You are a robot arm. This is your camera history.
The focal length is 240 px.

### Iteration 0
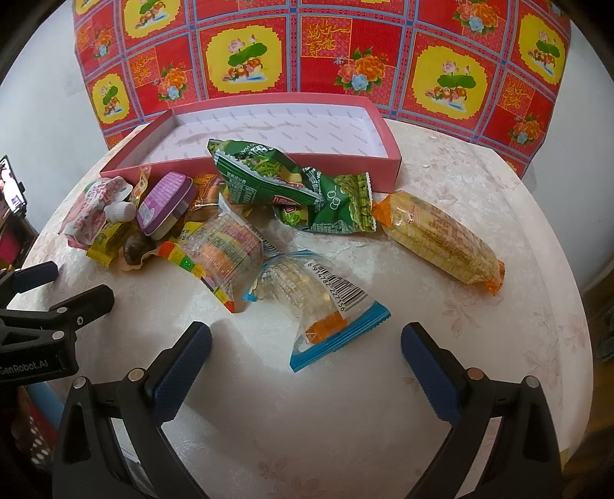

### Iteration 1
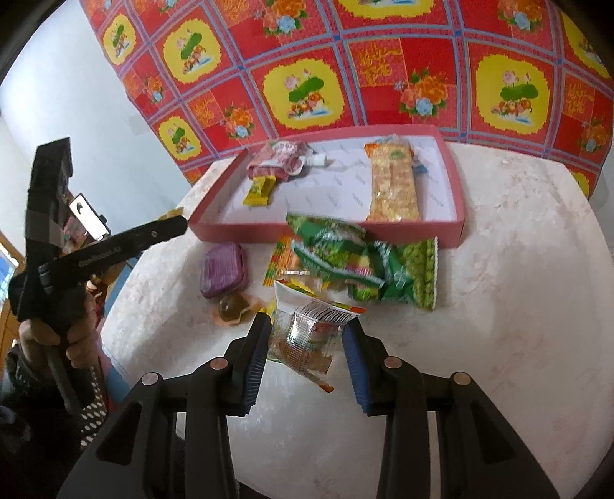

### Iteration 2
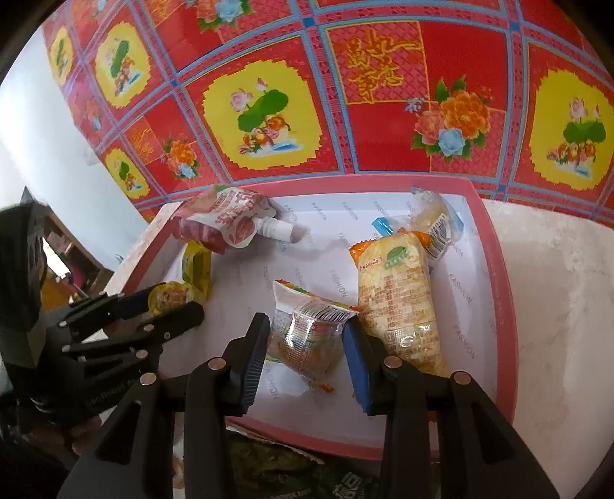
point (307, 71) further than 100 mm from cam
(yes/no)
yes
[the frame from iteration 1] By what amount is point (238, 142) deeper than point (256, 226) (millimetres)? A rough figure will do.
173 mm farther.
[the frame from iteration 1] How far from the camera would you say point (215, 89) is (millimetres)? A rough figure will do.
Approximately 289 mm.
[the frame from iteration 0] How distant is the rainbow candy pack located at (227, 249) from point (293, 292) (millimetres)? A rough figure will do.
Roughly 38 mm in a straight line.
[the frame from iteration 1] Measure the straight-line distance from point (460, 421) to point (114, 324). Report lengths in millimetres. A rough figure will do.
They're about 381 mm apart.
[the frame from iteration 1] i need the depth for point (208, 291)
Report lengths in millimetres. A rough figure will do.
It's roughly 198 mm from the lens.
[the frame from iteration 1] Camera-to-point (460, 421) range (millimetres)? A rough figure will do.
The depth is 45 mm.
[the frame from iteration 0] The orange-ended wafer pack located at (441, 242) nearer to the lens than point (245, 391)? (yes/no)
no
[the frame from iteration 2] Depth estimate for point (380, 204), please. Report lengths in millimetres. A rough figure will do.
It's 178 mm away.
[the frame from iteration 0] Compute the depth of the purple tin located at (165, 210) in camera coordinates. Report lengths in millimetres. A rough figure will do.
Close to 120 mm.
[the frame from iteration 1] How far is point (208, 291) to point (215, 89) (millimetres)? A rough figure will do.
324 mm or so.
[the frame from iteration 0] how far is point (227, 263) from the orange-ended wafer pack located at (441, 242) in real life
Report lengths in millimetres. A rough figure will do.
The distance is about 112 mm.
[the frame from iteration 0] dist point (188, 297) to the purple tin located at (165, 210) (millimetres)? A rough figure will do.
I'd say 54 mm.
